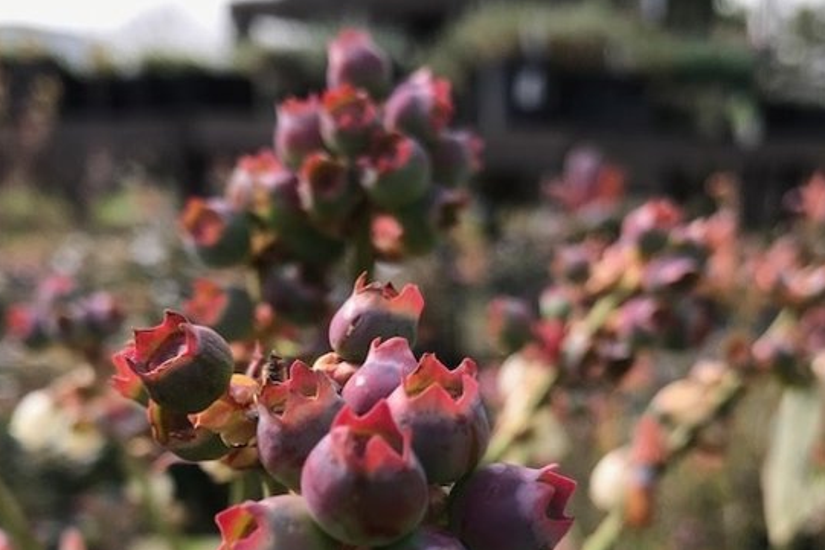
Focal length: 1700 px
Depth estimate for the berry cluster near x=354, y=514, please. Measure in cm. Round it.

10 centimeters

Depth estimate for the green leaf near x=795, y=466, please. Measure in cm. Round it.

24 centimeters

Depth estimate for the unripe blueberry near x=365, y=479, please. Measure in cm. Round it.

10 centimeters

